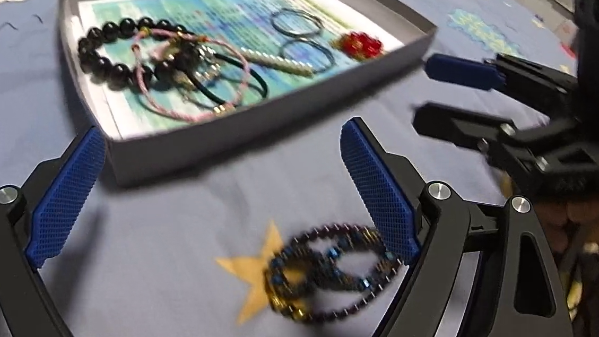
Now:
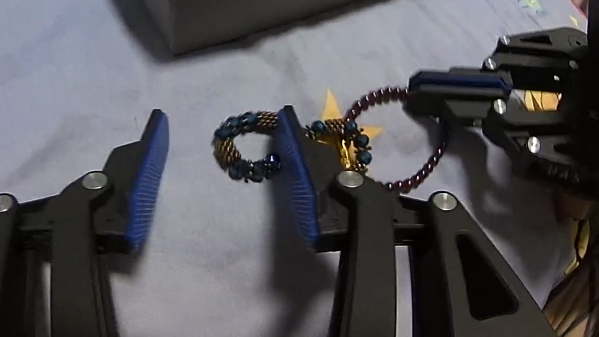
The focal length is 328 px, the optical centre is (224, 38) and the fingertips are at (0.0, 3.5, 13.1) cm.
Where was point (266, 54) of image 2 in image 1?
[213, 186]
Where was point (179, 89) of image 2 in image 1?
[126, 222]
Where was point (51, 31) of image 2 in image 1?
[11, 155]
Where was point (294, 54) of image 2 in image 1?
[240, 186]
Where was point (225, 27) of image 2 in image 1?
[172, 161]
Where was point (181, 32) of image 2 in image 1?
[125, 170]
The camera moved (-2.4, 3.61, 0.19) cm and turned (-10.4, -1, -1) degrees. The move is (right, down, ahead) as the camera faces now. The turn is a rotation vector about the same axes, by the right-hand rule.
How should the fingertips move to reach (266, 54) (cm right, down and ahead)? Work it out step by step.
In image 1: (213, 186)
Lens distortion: too large to triangulate
Depth by eye ≈ 15.6 cm
Right of the camera = (x − centre x) × depth ÷ focal length = (266 − 224) × 15.6 ÷ 328 = 2.0 cm
Down from the camera = (y − centre y) × depth ÷ focal length = (54 − 38) × 15.6 ÷ 328 = 0.8 cm
From the fingertips = (right, down, depth) − fingertips = (2.0, 0.8, 15.6) − (0.0, 3.5, 13.1) = (2.0, -2.7, 2.5) cm
Between the fingers? no
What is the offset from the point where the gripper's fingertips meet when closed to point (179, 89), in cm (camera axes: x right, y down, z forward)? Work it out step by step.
In image 1: (126, 222)
Lens distortion: too large to triangulate
Depth by eye ≈ 13.5 cm
Right of the camera = (x − centre x) × depth ÷ focal length = (179 − 224) × 13.5 ÷ 328 = -1.9 cm
Down from the camera = (y − centre y) × depth ÷ focal length = (89 − 38) × 13.5 ÷ 328 = 2.1 cm
From the fingertips = (right, down, depth) − fingertips = (-1.9, 2.1, 13.5) − (0.0, 3.5, 13.1) = (-1.9, -1.4, 0.4) cm
Between the fingers? maybe
